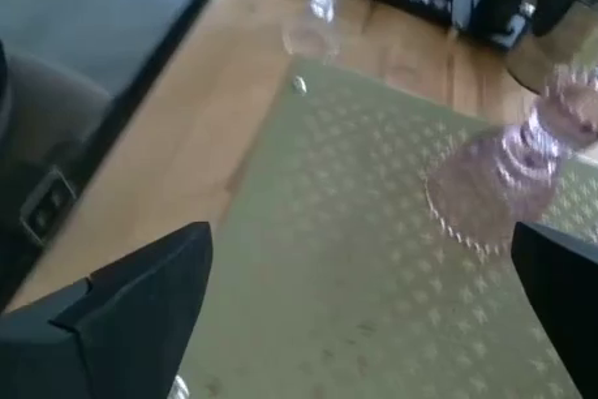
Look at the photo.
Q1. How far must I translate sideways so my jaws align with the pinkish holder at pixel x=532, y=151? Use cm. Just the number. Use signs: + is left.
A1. -8.4

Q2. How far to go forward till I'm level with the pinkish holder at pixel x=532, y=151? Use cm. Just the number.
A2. 9.4

